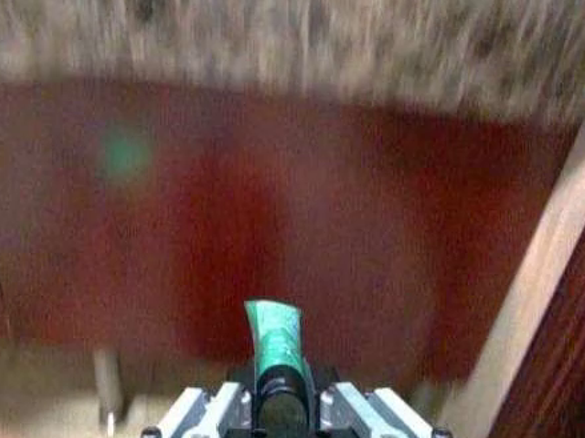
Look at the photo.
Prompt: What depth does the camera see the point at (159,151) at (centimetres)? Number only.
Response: 54.3

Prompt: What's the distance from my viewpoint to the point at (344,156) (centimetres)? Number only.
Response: 56.5

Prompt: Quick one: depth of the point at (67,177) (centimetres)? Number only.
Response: 55.0

